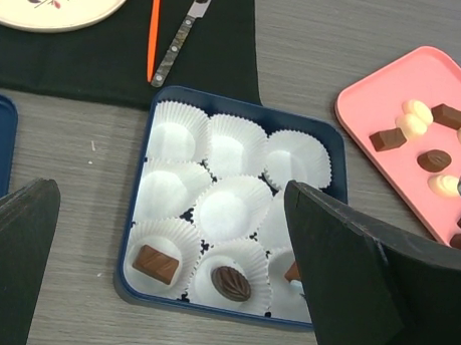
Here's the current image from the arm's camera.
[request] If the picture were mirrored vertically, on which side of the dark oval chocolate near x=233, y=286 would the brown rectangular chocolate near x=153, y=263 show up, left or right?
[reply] left
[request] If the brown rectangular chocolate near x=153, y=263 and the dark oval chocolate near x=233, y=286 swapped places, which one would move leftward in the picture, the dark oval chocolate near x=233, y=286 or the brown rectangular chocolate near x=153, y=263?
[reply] the dark oval chocolate
